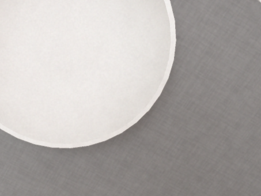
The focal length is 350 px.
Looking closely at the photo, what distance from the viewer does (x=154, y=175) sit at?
0.28 m

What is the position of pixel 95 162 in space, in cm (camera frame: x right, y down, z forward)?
(-2.8, 5.1, 27.5)

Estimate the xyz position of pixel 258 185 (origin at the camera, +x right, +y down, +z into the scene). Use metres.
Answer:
(0.104, 0.072, 0.299)

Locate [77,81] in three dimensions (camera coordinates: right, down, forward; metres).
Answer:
(-0.038, -0.012, 0.247)

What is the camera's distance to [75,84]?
248mm

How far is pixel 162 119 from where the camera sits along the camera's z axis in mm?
270

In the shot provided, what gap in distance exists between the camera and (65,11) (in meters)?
0.23

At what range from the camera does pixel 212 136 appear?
279mm

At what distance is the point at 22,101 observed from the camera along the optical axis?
0.768 feet

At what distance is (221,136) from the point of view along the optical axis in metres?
0.28

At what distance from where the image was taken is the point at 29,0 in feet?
0.74

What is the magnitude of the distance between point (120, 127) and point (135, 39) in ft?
0.20

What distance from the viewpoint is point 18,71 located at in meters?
0.24
